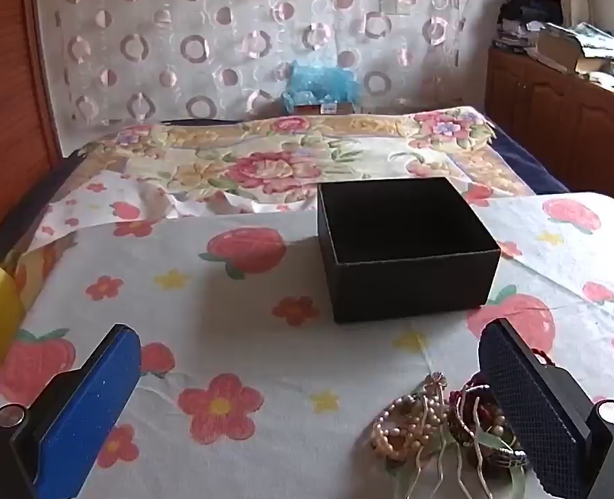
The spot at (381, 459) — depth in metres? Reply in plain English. The distance between the lens and the spot at (381, 459) is 0.223 meters.
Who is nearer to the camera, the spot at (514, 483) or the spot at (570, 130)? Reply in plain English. Between the spot at (514, 483) and the spot at (570, 130), the lens is nearest to the spot at (514, 483).
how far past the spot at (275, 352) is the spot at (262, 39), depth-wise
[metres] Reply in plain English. Taking the spot at (275, 352) as the reference, the spot at (262, 39) is farther away by 1.619 meters.
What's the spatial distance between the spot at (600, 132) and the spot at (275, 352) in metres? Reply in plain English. The straight-line distance between the spot at (600, 132) and the spot at (275, 352) is 1.660 meters.
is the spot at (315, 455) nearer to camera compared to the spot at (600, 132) yes
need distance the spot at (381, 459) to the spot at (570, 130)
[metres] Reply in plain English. The vector from the spot at (381, 459) to the spot at (570, 130) has a length of 1.812 meters.
